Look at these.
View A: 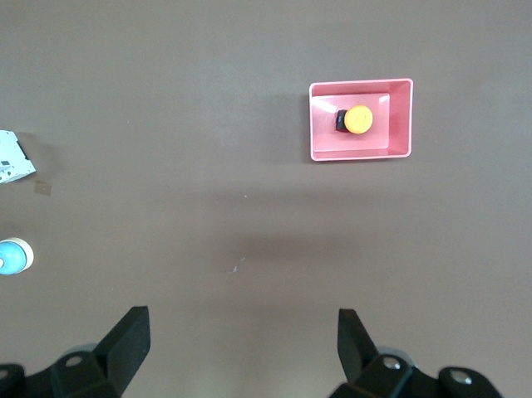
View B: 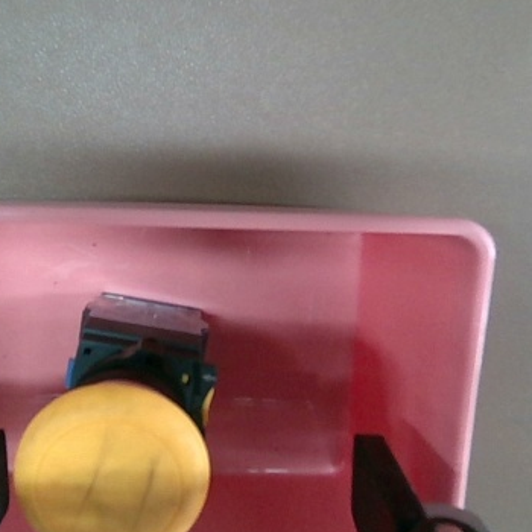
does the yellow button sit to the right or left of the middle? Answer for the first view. right
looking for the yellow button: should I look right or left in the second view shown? left
